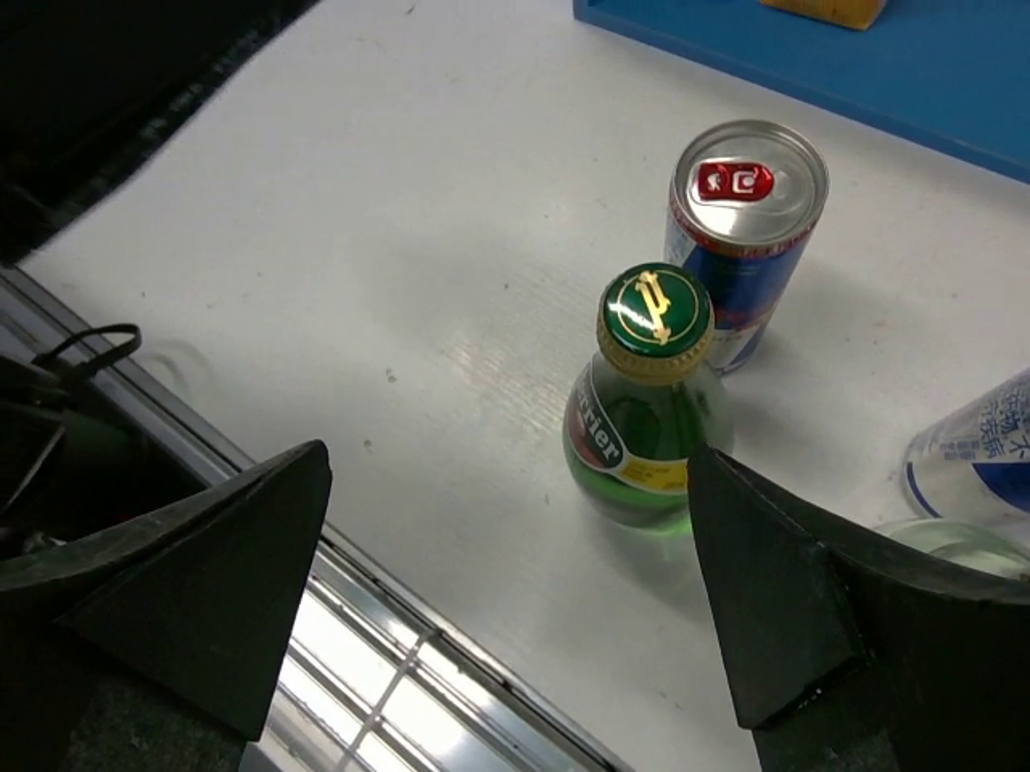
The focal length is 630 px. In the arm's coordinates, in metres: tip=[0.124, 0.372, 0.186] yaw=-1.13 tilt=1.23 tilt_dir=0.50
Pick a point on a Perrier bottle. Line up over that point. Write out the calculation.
Perrier bottle: pixel (646, 402)
Spot straight below the gripper: (586, 540)
Offset right in the image ≈ 0.033 m
Offset up in the image ≈ 0.022 m
Image right, in the arm's axes = (cos(yaw), sin(yaw)) = (cos(-1.13), sin(-1.13)) = (0.427, -0.904)
Image up, in the arm's axes = (-sin(yaw), cos(yaw)) = (0.904, 0.427)
Move = offset right * image right + offset up * image up = 0.033 * (0.427, -0.904) + 0.022 * (0.904, 0.427) = (0.034, -0.020) m
Goal = tip + move = (0.124, 0.372) + (0.034, -0.020) = (0.158, 0.352) m
Length of the move = sqrt(0.034^2 + (-0.020)^2) = 0.039 m
Lined up before moving (within 0.02 m)? 0.039 >= 0.02, so no
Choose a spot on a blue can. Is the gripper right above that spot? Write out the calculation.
Blue can: pixel (745, 242)
Spot straight below the gripper: (586, 540)
Offset right in the image ≈ 0.069 m
Offset up in the image ≈ 0.081 m
Image right, in the arm's axes = (cos(yaw), sin(yaw)) = (cos(-1.13), sin(-1.13)) = (0.427, -0.904)
Image up, in the arm's axes = (-sin(yaw), cos(yaw)) = (0.904, 0.427)
Move = offset right * image right + offset up * image up = 0.069 * (0.427, -0.904) + 0.081 * (0.904, 0.427) = (0.103, -0.028) m
Goal = tip + move = (0.124, 0.372) + (0.103, -0.028) = (0.227, 0.344) m
Length of the move = sqrt(0.103^2 + (-0.028)^2) = 0.107 m
Lined up (within 0.02 m)? 0.107 >= 0.02, so no
